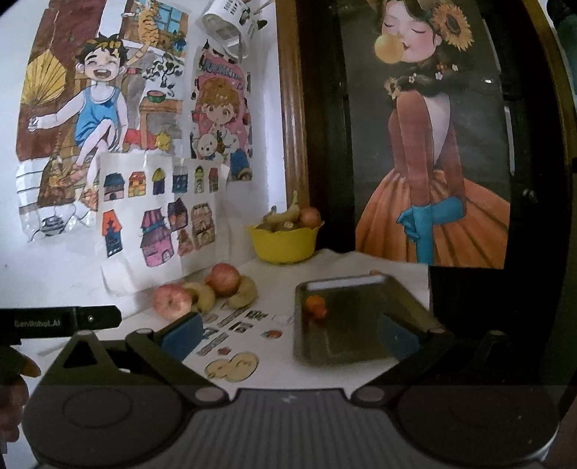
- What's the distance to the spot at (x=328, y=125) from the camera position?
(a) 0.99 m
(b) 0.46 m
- (a) 0.99 m
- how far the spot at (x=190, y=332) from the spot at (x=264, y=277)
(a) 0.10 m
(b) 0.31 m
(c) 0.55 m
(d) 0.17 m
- (c) 0.55 m
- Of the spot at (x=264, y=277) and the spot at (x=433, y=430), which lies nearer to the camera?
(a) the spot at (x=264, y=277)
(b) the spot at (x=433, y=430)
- (b) the spot at (x=433, y=430)
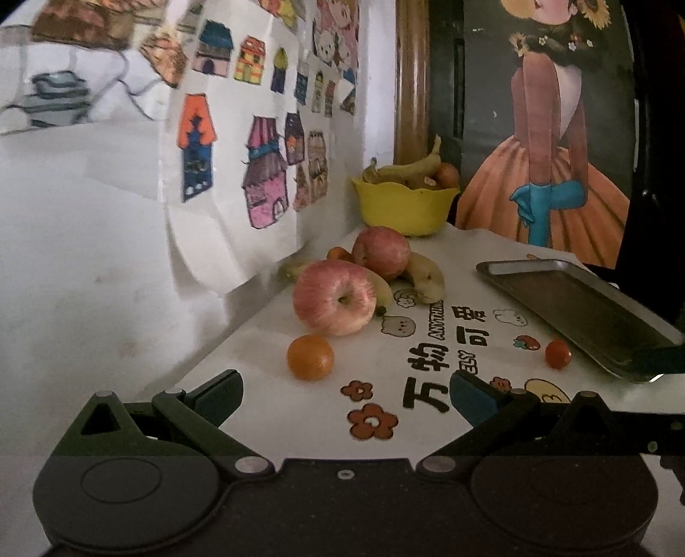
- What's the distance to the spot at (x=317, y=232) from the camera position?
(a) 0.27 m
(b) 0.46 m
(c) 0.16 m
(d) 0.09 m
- (b) 0.46 m
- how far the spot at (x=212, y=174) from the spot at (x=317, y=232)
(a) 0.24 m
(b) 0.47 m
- (a) 0.24 m
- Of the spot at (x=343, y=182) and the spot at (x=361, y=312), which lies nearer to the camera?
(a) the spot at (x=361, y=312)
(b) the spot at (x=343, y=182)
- (a) the spot at (x=361, y=312)
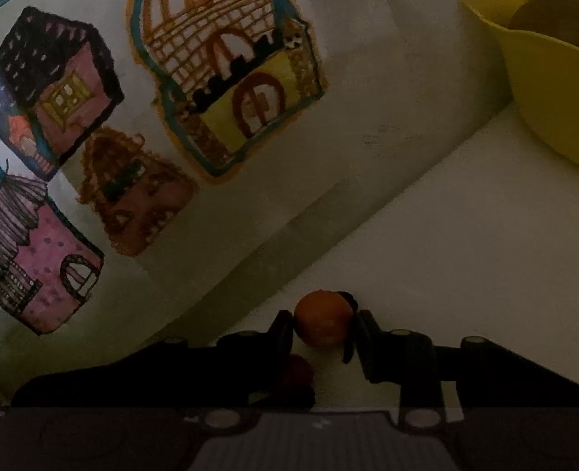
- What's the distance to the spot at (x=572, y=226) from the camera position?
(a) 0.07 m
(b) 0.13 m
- (b) 0.13 m
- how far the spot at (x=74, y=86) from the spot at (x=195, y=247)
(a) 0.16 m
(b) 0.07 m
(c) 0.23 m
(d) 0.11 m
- (d) 0.11 m
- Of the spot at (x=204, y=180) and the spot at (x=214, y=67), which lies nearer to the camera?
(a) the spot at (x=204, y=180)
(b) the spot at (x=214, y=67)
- (b) the spot at (x=214, y=67)
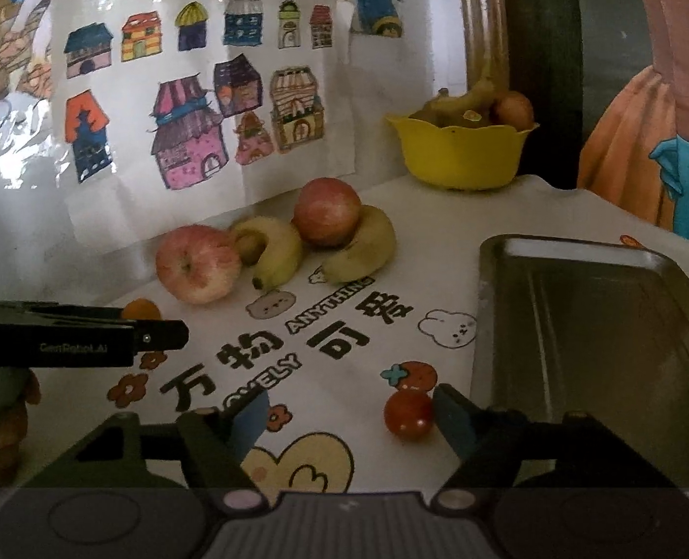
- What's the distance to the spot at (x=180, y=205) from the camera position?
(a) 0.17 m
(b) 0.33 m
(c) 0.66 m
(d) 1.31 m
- (b) 0.33 m
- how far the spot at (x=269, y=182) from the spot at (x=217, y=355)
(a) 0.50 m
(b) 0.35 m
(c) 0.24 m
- (c) 0.24 m
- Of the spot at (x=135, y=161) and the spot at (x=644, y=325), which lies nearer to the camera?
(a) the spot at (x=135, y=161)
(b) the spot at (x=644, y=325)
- (b) the spot at (x=644, y=325)
